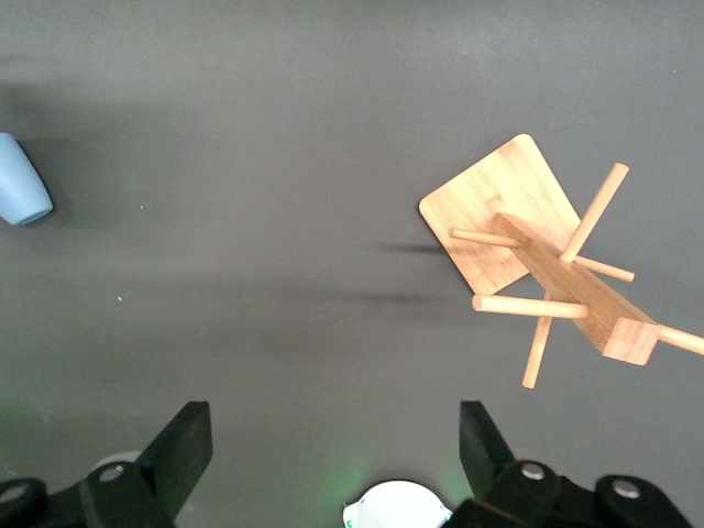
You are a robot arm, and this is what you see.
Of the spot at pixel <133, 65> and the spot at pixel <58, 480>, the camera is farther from the spot at pixel <58, 480>.
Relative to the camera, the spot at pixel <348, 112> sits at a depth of 53.9 cm.
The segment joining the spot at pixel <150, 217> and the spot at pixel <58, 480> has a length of 53.6 cm.
